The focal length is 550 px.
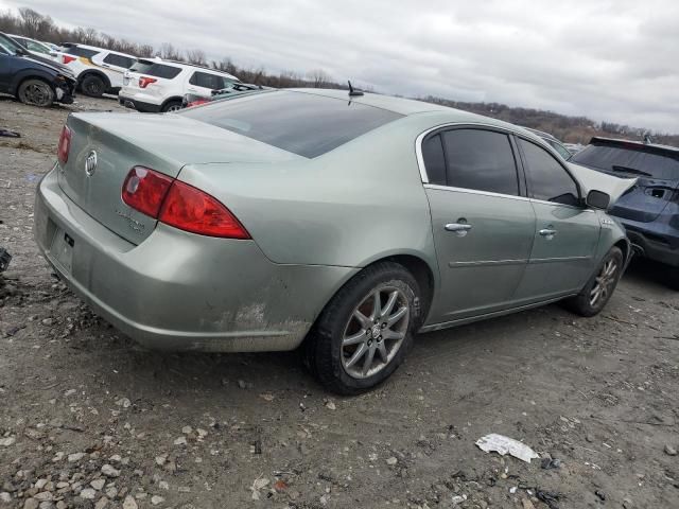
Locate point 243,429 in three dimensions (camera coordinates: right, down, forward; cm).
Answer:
(-44, 80, 250)

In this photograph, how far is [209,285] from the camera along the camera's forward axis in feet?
7.14

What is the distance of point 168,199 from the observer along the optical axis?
7.18ft

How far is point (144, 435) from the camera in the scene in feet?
7.68

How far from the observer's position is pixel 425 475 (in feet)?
7.91

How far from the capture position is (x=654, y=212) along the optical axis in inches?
243

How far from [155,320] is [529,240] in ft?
8.06

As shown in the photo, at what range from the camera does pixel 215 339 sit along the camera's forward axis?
7.54ft

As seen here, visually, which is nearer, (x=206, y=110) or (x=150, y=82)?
(x=206, y=110)

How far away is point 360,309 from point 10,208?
12.8 feet

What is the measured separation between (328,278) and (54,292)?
2002mm

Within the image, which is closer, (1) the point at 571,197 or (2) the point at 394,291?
(2) the point at 394,291

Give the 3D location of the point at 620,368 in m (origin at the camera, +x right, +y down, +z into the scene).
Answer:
(2.02, 0.82, 3.95)

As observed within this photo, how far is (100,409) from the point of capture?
2.44 m

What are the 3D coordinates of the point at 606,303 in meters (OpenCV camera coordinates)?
(2.59, 0.48, 5.33)

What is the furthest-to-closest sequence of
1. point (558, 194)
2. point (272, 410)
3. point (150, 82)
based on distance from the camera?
point (150, 82) → point (558, 194) → point (272, 410)

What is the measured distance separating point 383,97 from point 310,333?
1.71m

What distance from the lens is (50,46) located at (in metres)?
22.4

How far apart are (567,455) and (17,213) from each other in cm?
475

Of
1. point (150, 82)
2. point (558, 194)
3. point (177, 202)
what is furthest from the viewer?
point (150, 82)

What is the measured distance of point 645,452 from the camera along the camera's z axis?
291 centimetres

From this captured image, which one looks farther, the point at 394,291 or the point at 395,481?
the point at 394,291

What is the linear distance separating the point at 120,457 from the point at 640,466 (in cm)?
247
